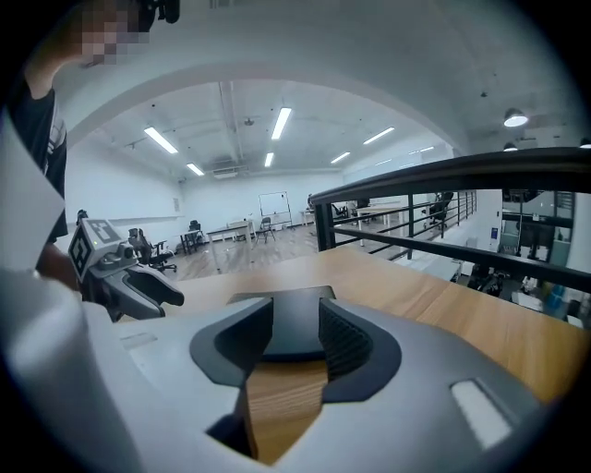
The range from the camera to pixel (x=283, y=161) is 5.80 metres.
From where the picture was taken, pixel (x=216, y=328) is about 0.05 metres away.
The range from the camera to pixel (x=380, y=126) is 3.55 metres.
